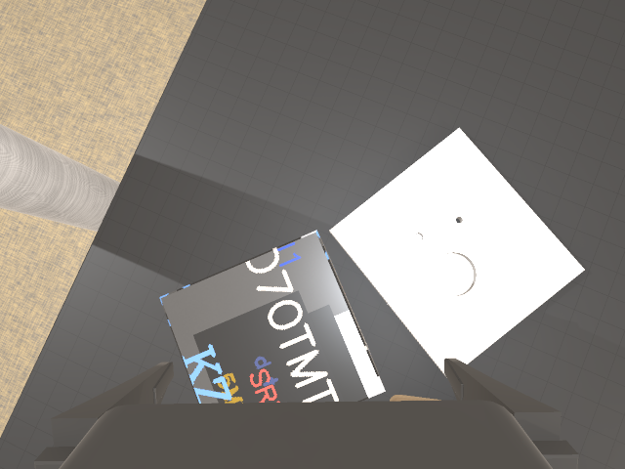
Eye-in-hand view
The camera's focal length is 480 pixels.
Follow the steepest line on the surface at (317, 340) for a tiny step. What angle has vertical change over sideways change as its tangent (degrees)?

0 degrees

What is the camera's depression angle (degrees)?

82 degrees

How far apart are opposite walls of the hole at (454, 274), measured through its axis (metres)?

0.033 meters

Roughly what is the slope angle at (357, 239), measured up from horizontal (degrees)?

0 degrees

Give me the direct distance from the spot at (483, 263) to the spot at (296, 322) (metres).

0.212 meters

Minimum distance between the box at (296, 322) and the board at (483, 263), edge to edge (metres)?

0.013 meters

